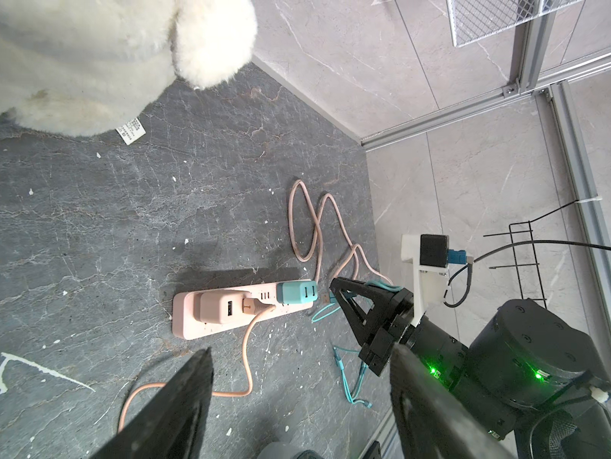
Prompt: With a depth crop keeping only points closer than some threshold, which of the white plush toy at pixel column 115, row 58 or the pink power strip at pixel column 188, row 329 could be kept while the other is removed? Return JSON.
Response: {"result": "the white plush toy"}

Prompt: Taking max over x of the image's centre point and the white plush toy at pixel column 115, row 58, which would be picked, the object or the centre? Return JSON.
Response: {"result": "the centre"}

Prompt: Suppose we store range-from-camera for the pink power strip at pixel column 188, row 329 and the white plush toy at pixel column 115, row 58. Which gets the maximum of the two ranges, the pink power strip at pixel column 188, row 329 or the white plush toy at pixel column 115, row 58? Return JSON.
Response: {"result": "the pink power strip"}

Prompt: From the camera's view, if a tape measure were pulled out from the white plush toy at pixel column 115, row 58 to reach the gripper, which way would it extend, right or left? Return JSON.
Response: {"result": "right"}

